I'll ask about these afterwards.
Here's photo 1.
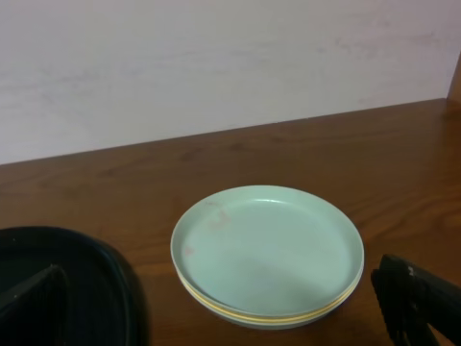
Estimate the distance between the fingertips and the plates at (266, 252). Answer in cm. 24.6 centimetres
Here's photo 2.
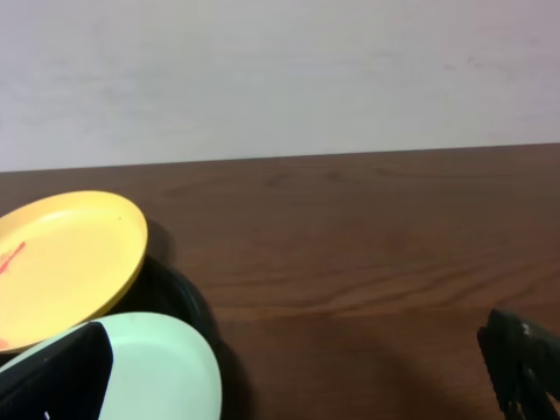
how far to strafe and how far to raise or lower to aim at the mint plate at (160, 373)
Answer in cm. Left 8.7 centimetres / down 14.0 centimetres
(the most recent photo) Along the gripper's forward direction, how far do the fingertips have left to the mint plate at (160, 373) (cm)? 11.6 centimetres
